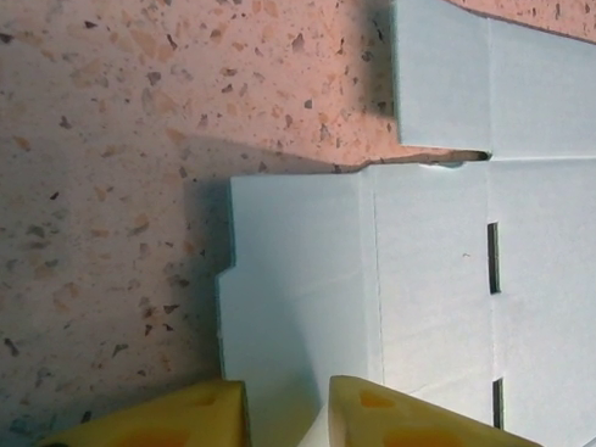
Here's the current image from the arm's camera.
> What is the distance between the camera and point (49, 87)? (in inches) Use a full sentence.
The z-distance from the camera to point (49, 87) is 2.9 inches.
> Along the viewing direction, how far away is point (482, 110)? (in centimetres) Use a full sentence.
The distance between the lens and point (482, 110) is 13.0 centimetres.
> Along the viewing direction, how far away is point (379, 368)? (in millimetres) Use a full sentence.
Point (379, 368) lies at roughly 112 millimetres from the camera.
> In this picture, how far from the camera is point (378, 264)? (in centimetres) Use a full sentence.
The z-distance from the camera to point (378, 264) is 11.0 centimetres.
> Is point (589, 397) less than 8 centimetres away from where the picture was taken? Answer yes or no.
no
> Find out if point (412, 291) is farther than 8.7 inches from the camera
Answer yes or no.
no
